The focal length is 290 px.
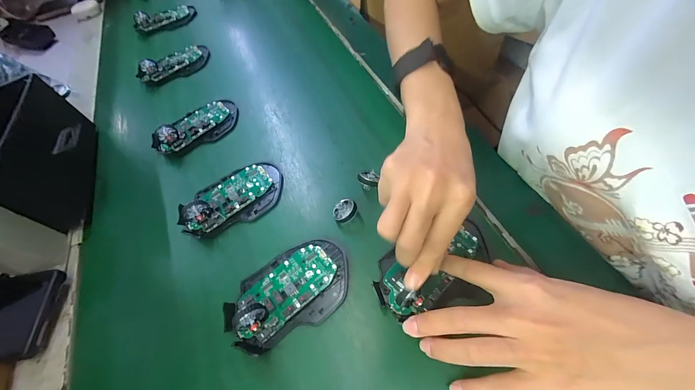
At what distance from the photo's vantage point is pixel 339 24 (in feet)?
1.636

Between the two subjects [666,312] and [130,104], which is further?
[130,104]

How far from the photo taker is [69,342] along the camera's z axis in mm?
273

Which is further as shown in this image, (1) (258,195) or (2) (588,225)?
(1) (258,195)

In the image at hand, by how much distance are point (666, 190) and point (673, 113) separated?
0.145ft

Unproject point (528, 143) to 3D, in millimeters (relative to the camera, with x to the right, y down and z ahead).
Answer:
(151, -43, 244)

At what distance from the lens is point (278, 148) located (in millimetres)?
367

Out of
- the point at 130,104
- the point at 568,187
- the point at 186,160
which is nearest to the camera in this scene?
the point at 568,187

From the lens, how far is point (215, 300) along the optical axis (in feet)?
0.948

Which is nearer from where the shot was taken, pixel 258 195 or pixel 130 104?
pixel 258 195

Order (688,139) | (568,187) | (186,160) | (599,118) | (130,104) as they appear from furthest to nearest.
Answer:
(130,104)
(186,160)
(568,187)
(599,118)
(688,139)

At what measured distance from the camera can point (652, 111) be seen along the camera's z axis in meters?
0.167

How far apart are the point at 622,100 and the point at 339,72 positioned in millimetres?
358

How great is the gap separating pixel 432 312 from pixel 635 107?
18.0cm

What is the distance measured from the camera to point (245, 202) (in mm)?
319

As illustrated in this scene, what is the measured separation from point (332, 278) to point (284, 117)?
236mm

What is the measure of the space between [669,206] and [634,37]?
100 millimetres

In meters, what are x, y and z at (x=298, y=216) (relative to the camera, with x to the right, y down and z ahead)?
(-0.053, 0.024, 0.319)

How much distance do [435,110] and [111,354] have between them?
0.366 meters

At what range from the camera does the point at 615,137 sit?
182mm

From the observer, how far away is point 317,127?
0.392 metres

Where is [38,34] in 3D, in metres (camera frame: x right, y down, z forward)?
(-0.669, -0.348, 0.635)

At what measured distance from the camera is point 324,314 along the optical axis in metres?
0.255
